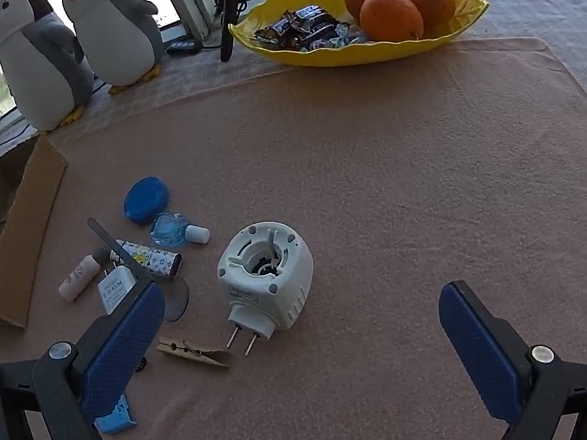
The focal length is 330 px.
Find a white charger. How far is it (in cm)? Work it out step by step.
Location: (267, 264)
Endpoints: (259, 222), (273, 331)
Size in the image = √((273 − 259)² + (331 − 222)²) = 110 px
Physical size ≈ 7.1 cm
Distance from the camera = focal length × physical size ÷ size in the image = 330 × 7.1 ÷ 110 = 21.3 cm
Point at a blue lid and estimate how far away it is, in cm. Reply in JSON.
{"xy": [145, 199], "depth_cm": 30.0}
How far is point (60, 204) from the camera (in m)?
0.358
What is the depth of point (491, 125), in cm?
26.8
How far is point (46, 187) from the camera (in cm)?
35.0
